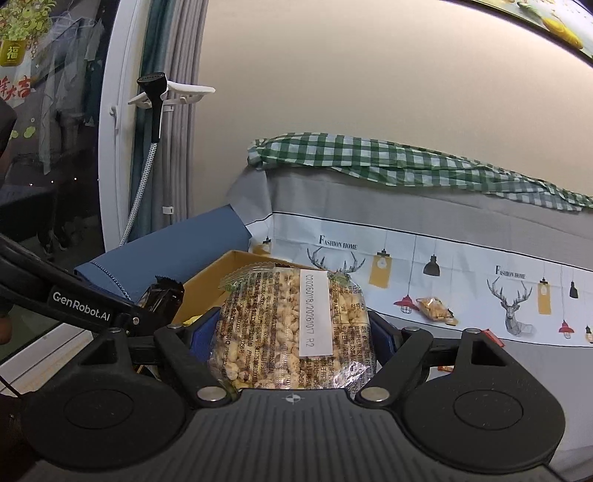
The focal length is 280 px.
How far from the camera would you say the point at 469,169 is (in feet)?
2.515

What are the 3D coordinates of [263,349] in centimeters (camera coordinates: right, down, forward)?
(-1.2, 4.0, 10.4)

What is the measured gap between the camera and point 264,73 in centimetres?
99.8

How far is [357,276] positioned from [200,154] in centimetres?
89.6

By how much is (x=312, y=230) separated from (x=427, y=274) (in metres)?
0.394

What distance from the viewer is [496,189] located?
73.4 cm

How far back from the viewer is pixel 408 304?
28.98 inches

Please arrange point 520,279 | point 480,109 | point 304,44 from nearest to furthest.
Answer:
point 520,279 < point 480,109 < point 304,44

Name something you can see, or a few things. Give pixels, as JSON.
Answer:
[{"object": "clear puffed-grain bag", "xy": [293, 326]}]

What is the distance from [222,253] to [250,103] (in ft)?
2.342

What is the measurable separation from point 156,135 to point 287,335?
0.975 metres

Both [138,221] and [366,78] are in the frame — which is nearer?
[366,78]

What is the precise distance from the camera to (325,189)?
89.2cm

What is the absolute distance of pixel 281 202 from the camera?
36.28 inches

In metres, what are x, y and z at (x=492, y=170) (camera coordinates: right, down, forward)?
(0.679, -0.265, 0.746)

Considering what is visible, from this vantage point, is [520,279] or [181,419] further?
[520,279]

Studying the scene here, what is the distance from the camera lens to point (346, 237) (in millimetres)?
885

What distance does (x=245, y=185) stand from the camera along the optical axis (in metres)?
0.924
